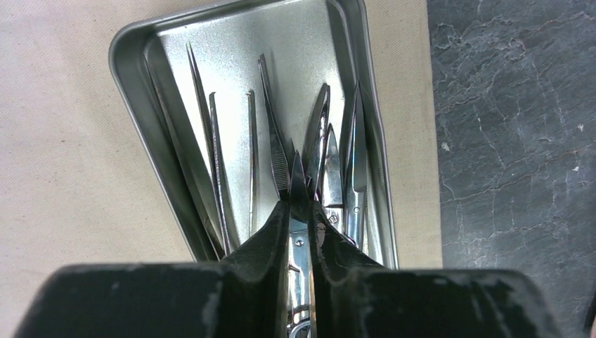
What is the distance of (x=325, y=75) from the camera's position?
133 millimetres

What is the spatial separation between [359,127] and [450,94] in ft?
0.155

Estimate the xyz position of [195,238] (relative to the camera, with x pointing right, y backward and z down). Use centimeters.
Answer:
(-5.4, -15.3, 3.4)

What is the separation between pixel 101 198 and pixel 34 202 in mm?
31

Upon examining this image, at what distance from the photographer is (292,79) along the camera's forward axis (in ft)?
0.436

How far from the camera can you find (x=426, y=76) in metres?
0.135

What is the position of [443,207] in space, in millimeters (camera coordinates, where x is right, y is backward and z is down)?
(79, -169, 21)

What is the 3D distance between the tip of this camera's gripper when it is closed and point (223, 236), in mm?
43

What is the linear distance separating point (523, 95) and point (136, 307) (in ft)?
0.587

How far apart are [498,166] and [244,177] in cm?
13.5

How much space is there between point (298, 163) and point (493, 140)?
10.2 cm

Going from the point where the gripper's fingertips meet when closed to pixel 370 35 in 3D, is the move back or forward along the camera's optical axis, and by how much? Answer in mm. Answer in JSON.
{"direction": "back", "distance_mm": 22}

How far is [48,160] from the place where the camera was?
137mm

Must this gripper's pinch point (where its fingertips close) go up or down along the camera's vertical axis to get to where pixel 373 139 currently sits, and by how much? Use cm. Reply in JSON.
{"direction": "up", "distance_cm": 3.3}

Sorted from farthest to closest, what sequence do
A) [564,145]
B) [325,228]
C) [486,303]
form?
[564,145], [325,228], [486,303]

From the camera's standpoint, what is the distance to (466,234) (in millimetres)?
177

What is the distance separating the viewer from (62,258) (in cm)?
15.7

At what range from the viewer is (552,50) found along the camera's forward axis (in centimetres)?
14.1

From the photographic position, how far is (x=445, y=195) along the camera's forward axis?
6.54 inches

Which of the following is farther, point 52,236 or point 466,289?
point 52,236

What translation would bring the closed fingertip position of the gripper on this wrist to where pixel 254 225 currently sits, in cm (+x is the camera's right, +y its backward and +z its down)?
(-2.3, -0.9, 1.0)

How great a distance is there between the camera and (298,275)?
0.513 feet

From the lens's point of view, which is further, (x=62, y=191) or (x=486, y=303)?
(x=62, y=191)

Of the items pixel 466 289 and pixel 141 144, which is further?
pixel 141 144

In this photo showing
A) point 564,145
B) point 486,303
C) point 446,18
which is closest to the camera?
point 486,303

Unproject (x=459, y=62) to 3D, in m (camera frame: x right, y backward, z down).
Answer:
(0.072, -0.140, -0.050)

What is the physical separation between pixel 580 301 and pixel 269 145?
237mm
